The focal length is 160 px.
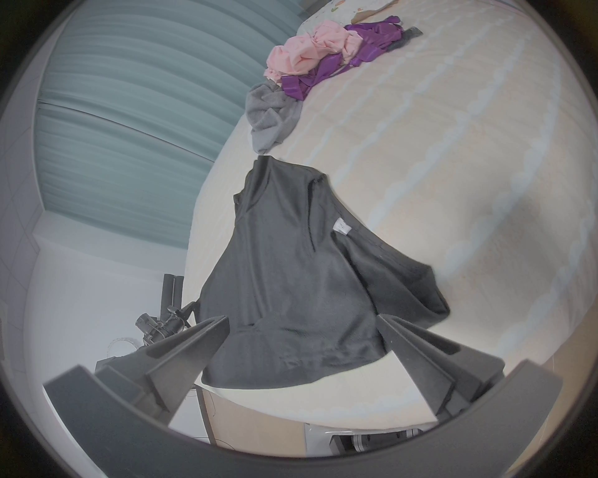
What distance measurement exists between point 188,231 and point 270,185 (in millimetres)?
2405

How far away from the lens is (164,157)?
3.960 ft

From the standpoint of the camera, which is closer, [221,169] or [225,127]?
[221,169]

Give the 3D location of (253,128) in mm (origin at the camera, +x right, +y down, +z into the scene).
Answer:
(-107, -267, 335)

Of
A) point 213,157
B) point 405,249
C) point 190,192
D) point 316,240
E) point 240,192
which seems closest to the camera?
point 405,249

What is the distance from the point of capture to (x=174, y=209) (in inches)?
68.09

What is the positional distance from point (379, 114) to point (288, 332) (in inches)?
11.71

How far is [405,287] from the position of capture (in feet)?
0.358

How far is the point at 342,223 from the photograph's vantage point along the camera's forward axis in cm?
16.8

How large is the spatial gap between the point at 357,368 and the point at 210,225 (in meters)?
0.658

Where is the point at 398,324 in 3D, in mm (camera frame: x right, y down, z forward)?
(52, 44, 70)

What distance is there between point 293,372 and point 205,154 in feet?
5.840

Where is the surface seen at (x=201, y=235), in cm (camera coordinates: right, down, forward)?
(-45.8, -1.8, 69.8)

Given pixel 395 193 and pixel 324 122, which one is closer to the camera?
pixel 395 193

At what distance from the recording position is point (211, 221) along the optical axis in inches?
23.74

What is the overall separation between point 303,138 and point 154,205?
7.312 feet

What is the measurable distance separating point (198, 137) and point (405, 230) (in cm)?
173.5

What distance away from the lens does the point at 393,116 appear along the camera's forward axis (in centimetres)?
15.0

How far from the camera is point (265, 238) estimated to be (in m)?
0.273

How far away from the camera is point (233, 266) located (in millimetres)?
344

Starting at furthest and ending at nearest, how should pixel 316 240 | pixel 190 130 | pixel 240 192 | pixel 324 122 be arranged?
1. pixel 190 130
2. pixel 240 192
3. pixel 324 122
4. pixel 316 240

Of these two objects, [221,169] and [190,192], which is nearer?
[221,169]

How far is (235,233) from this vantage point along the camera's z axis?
0.365 metres
